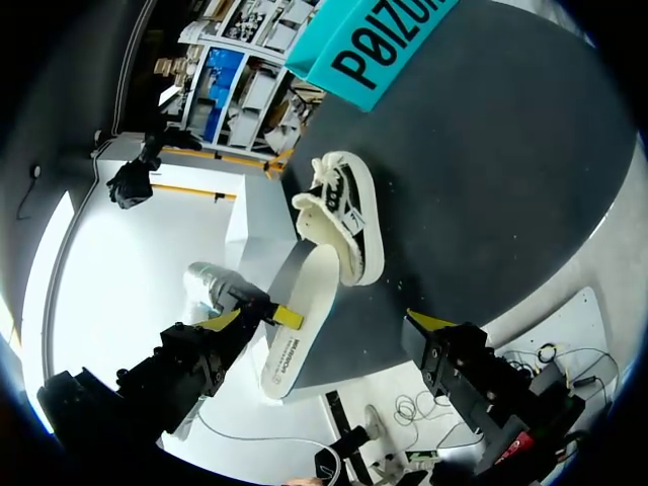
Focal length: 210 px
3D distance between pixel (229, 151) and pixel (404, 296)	2.474 meters
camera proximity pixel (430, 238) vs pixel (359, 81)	pixel (430, 238)
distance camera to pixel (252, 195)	0.617 meters
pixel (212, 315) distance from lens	0.390 meters
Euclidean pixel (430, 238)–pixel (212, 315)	0.434 meters
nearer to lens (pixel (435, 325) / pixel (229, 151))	pixel (435, 325)
